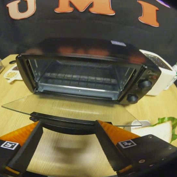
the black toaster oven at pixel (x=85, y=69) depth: 0.42 meters
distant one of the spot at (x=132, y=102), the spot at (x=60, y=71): The spot at (x=60, y=71)
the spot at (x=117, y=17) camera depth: 0.42 meters
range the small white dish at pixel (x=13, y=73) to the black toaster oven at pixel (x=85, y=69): 0.36 meters
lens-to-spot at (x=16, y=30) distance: 0.50 meters
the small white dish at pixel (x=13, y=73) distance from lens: 0.43 meters
